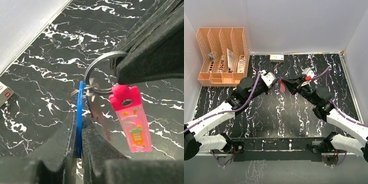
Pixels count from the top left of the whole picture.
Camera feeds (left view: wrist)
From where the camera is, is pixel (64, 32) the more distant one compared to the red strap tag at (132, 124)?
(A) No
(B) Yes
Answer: B
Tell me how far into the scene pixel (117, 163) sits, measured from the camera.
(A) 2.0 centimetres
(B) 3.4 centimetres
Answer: B
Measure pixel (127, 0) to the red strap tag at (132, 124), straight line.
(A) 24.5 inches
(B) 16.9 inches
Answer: A
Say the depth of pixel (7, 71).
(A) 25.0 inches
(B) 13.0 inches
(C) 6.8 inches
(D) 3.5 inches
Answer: A
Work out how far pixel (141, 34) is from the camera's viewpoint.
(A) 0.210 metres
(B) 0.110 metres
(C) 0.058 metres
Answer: B
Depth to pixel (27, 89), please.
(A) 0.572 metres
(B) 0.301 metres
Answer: A
